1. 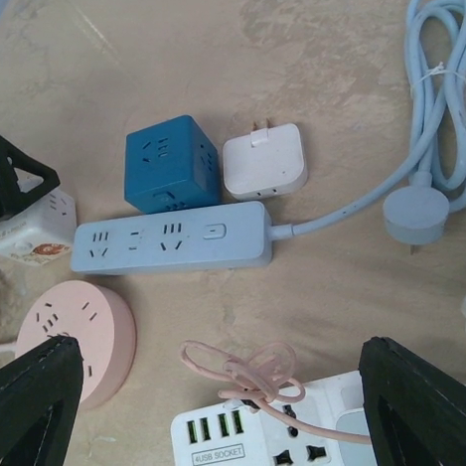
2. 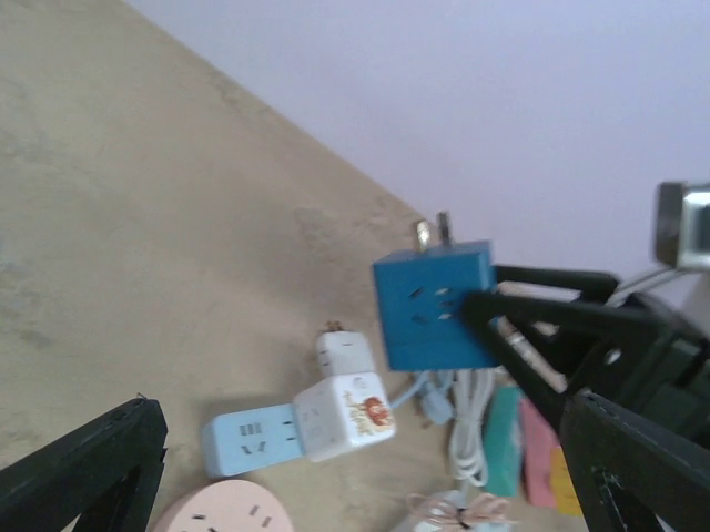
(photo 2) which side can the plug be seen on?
left
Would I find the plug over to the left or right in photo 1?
right
